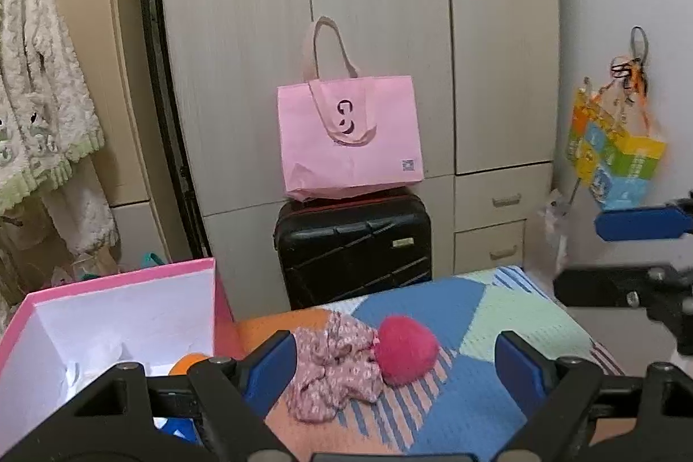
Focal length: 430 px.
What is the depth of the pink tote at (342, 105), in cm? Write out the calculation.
Physical size ≈ 30.7 cm
Opposite edges: (278, 113), (414, 97)
Size in pixels = sqrt((414 - 278)^2 + (113 - 97)^2) = 137 px
Depth = focal length * physical size / size in pixels = 430 * 30.7 / 137 = 96.4 cm
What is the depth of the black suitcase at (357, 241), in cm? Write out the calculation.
Physical size ≈ 34.0 cm
Opposite edges: (279, 258), (430, 226)
Size in pixels = sqrt((430 - 279)^2 + (258 - 226)^2) = 154 px
Depth = focal length * physical size / size in pixels = 430 * 34.0 / 154 = 94.9 cm
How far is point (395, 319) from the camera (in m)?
0.365
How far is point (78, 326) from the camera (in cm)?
31.1
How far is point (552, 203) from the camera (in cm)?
123.9
